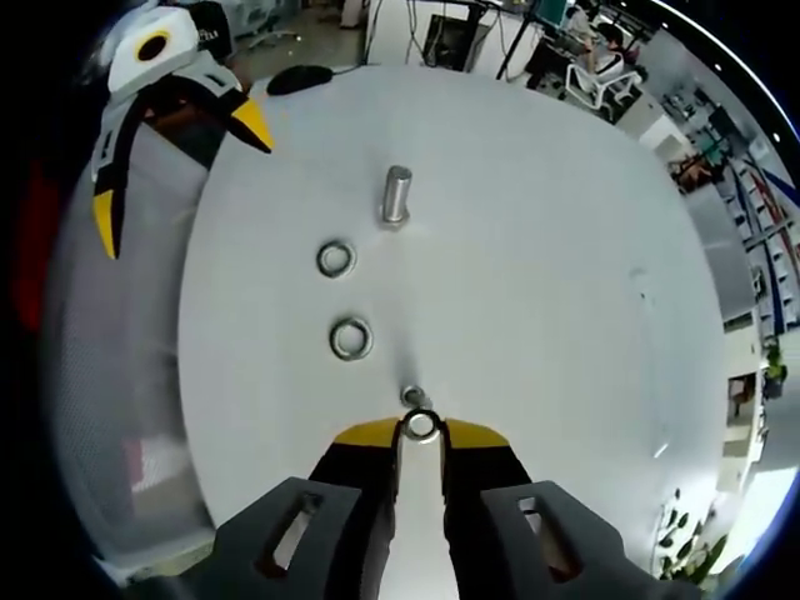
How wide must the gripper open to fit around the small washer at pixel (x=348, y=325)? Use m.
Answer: Around 0.035 metres
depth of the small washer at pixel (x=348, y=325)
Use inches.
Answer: Around 8.3 inches
